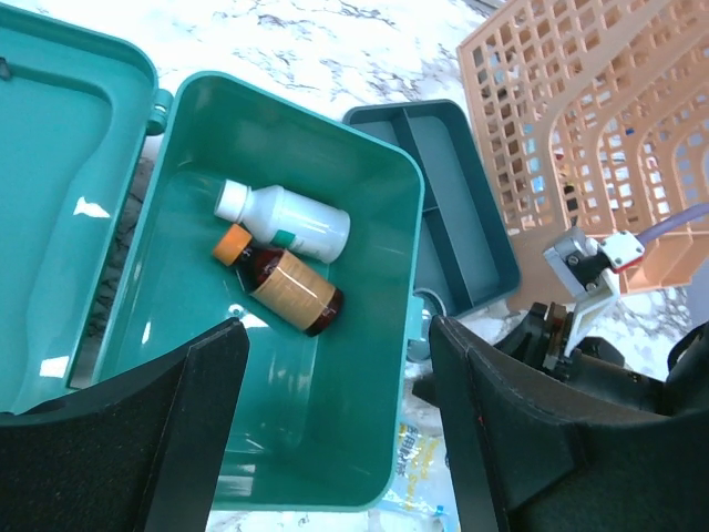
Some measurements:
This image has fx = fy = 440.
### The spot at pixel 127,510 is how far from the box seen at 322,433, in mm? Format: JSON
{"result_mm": 255}

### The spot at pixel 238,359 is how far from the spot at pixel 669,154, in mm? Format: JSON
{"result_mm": 618}

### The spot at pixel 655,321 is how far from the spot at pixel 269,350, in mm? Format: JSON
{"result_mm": 565}

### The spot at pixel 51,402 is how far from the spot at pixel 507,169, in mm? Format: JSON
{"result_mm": 465}

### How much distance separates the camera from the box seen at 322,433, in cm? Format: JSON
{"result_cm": 31.5}

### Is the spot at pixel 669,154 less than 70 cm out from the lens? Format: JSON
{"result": true}

